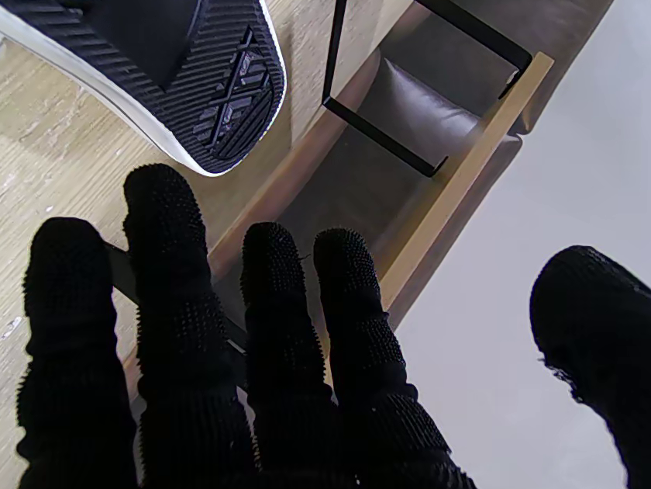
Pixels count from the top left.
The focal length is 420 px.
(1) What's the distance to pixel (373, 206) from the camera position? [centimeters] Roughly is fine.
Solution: 51 centimeters
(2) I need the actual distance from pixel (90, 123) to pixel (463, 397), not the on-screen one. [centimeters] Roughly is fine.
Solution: 45 centimeters
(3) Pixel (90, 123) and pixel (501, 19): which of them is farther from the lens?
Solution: pixel (501, 19)
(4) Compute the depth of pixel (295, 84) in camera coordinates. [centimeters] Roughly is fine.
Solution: 37 centimeters
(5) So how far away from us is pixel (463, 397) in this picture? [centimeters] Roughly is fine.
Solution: 48 centimeters
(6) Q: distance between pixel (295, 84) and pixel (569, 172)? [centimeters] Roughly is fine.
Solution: 36 centimeters
